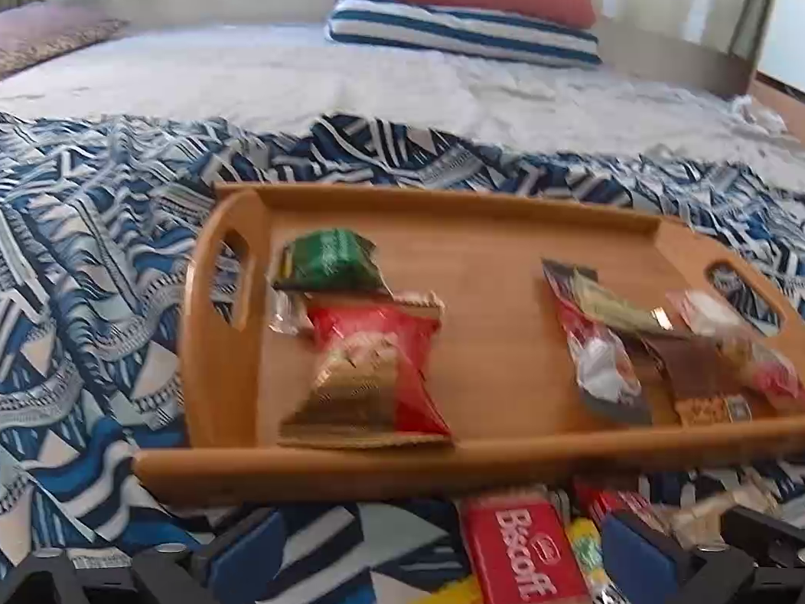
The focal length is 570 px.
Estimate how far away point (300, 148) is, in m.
0.45
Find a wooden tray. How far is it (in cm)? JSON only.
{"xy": [373, 461], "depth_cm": 20.0}
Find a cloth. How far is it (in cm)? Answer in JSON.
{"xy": [30, 354], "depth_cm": 23.5}
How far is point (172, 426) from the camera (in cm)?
22.1
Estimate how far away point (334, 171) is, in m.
0.45
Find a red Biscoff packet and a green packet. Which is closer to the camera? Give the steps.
Red Biscoff packet: at (527, 576), depth ≈ 17.8 cm
Green packet: at (328, 254), depth ≈ 29.6 cm
Compare the depths: 17.8 < 29.6
Closer: red Biscoff packet
